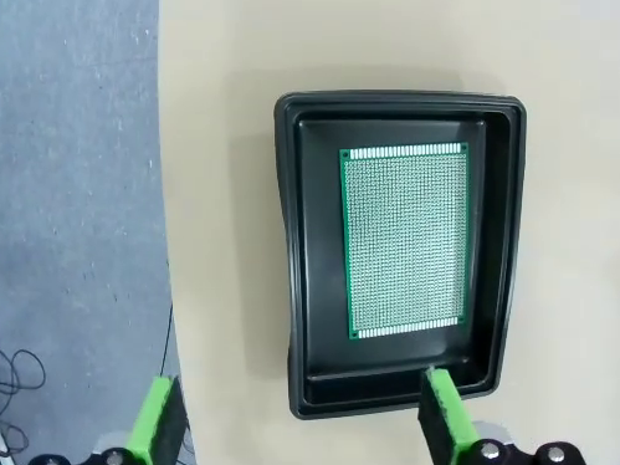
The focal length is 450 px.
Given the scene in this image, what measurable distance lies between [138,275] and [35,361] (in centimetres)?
48.3

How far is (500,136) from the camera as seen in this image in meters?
0.242

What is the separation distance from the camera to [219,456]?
29.6cm

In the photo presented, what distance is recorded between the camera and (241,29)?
0.230 metres

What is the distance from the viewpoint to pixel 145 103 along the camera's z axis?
3.375ft

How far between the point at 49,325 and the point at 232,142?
3.926ft

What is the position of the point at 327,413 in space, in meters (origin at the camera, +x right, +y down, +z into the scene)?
(0.011, 0.111, 0.260)

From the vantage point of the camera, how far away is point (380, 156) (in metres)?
0.254

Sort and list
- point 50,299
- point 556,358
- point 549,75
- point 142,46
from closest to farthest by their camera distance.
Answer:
point 549,75
point 556,358
point 142,46
point 50,299

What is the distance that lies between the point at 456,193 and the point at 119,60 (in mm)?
1004

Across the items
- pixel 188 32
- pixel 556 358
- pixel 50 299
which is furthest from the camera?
pixel 50 299

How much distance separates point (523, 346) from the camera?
30.5 centimetres

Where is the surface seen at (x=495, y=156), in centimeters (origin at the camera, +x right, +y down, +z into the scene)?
(11.0, -4.6, 25.0)

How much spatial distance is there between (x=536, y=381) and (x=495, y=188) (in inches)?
6.83

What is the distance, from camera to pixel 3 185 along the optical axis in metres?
1.028

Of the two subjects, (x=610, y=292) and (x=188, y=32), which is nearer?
(x=188, y=32)

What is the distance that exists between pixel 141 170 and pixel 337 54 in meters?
0.942

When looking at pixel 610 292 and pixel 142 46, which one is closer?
pixel 610 292

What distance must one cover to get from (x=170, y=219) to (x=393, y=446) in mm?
232

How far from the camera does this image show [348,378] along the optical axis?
0.283 metres

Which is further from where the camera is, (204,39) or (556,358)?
(556,358)

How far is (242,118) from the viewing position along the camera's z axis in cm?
24.2

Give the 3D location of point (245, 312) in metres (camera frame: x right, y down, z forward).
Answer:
(-0.040, 0.049, 0.270)
